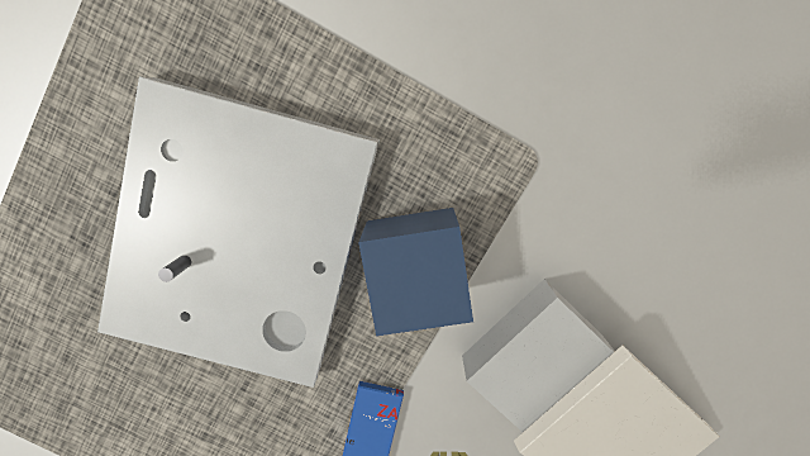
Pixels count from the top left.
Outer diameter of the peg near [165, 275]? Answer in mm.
7 millimeters.
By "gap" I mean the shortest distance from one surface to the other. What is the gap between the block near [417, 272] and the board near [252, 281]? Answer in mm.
5 millimeters.
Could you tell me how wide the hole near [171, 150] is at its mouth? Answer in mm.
12 millimeters.
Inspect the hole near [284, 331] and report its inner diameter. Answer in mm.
24 millimeters.
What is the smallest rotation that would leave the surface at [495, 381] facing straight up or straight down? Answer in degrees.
0°.
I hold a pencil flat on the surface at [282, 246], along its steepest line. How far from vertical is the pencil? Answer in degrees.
90°.
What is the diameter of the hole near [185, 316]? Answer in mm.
6 millimeters.
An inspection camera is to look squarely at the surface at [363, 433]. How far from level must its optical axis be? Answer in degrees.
90°.
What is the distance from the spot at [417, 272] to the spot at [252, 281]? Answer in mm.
95 millimeters.
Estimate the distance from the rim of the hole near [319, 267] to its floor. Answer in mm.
7 millimeters.
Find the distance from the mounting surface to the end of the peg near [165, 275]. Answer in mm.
24 millimeters.
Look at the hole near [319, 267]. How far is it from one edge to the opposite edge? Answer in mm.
7 millimeters.
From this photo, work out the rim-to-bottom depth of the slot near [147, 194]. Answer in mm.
7 millimeters.
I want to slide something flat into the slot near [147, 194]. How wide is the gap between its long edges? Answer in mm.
6 millimeters.
